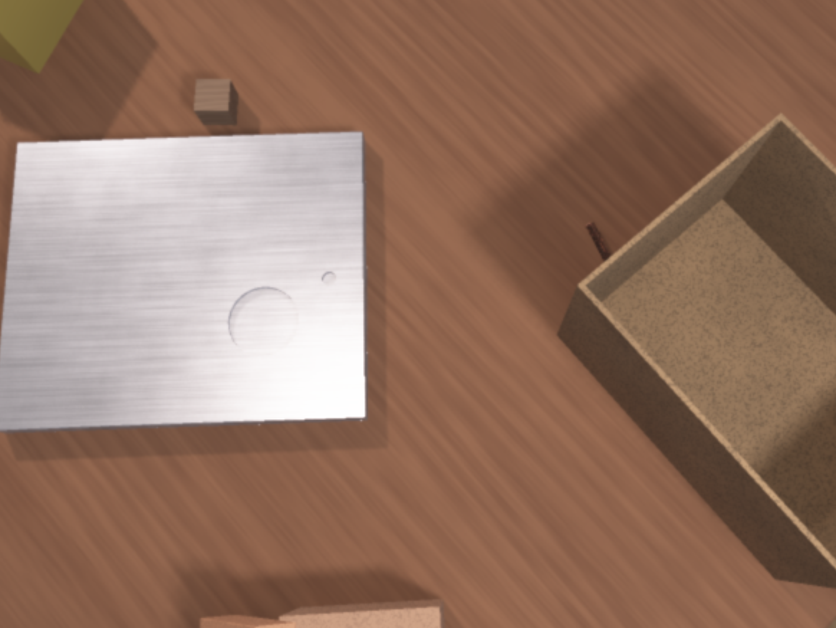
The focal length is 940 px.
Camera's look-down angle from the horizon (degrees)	76 deg
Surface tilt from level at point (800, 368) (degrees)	0 deg
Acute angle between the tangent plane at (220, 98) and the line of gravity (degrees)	89 deg
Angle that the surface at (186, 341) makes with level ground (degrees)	0 deg
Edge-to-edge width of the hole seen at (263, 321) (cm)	4 cm
